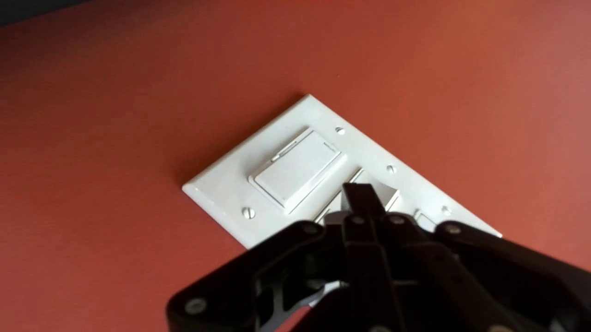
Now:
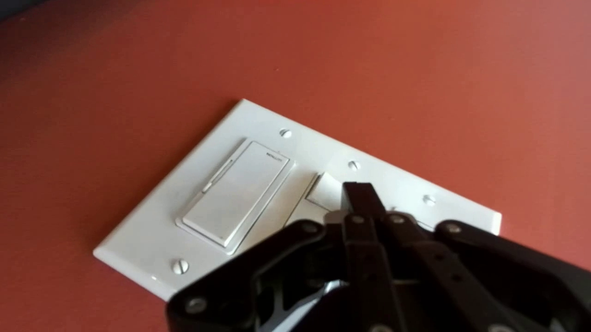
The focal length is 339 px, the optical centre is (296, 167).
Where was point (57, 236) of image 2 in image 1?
[155, 169]
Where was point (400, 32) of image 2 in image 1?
[446, 67]
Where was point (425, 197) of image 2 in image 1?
[444, 208]
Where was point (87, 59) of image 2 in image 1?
[187, 31]
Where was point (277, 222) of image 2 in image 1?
[323, 200]
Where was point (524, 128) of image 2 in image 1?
[534, 172]
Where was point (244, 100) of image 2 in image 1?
[309, 95]
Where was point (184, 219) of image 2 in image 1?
[255, 178]
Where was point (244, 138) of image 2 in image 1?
[307, 126]
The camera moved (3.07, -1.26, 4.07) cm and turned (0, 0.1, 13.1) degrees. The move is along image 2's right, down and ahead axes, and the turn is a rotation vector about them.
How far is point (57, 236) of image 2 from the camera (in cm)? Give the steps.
In image 1: (155, 169)
Lens distortion: small
With the camera's turn undone = (155, 169) rotated by (0, -0.1, -13.1) degrees = (158, 201)
Parallax in x = 158 − 57 = 101 px
Pixels from centre = 158 − 296 = -138 px
Depth = (focal length × move right − pixels from centre × move ahead) ÷ parallax = (339 × 3.07 − (-138) × 4.07) ÷ 101 = (1040.73 − (-561.66)) ÷ 101 = 1602.39 ÷ 101 = 15.9 cm
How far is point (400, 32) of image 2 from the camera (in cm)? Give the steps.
In image 1: (446, 67)
Lens distortion: small
With the camera's turn undone = (446, 67) rotated by (0, -0.1, -13.1) degrees = (419, 36)
Parallax in x = 419 − 400 = 19 px
Pixels from centre = 419 − 296 = 123 px
Depth = (focal length × move right − pixels from centre × move ahead) ÷ parallax = (339 × 3.07 − 123 × 4.07) ÷ 19 = (1040.73 − 500.61) ÷ 19 = 540.12 ÷ 19 = 28.4 cm
